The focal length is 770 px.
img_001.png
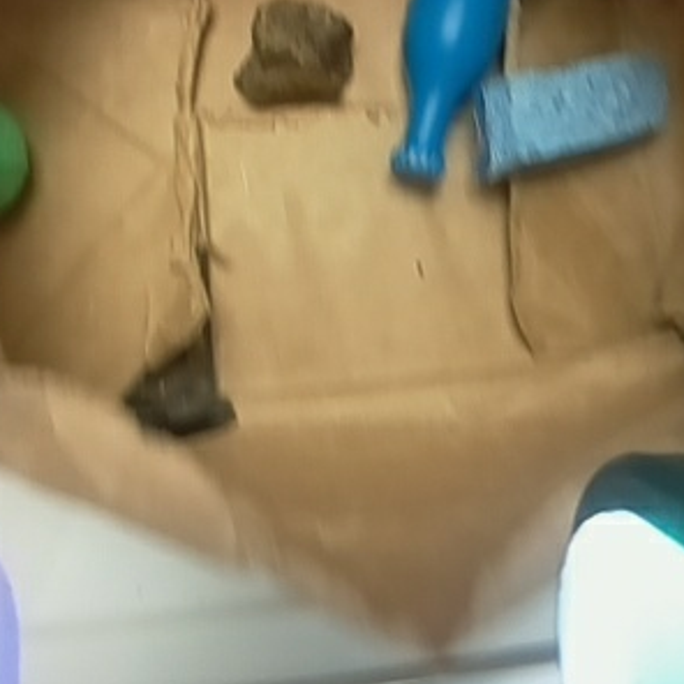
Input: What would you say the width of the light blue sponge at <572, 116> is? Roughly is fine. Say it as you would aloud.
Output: three centimetres
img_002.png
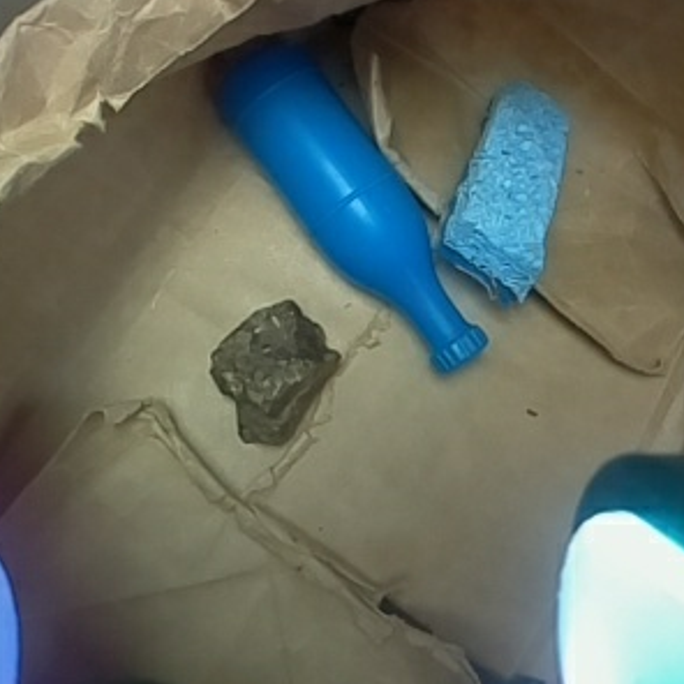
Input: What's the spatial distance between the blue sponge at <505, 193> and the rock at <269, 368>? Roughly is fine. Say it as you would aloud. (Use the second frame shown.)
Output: nine centimetres
